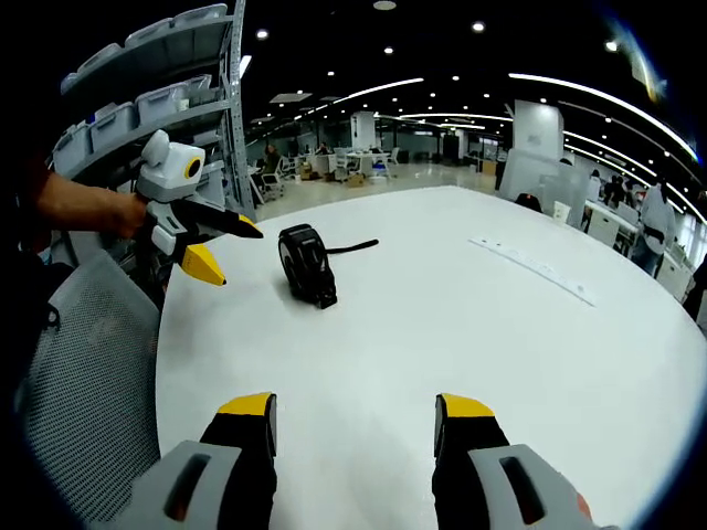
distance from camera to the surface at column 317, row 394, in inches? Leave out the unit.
7.3

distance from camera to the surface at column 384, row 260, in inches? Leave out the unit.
15.0

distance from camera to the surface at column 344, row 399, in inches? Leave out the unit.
7.1

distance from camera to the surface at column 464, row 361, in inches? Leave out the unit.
8.1

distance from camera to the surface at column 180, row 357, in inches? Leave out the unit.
8.4

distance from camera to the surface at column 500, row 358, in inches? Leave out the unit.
7.9

